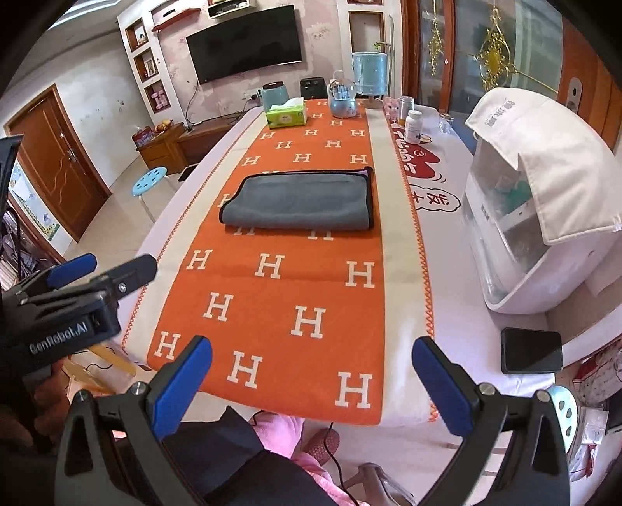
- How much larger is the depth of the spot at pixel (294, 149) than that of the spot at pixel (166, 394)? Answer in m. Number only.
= 0.553
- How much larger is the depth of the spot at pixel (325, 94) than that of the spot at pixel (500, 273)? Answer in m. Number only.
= 1.491
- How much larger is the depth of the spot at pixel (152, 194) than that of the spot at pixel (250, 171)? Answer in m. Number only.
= 1.487
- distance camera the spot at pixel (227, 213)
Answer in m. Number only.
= 0.439
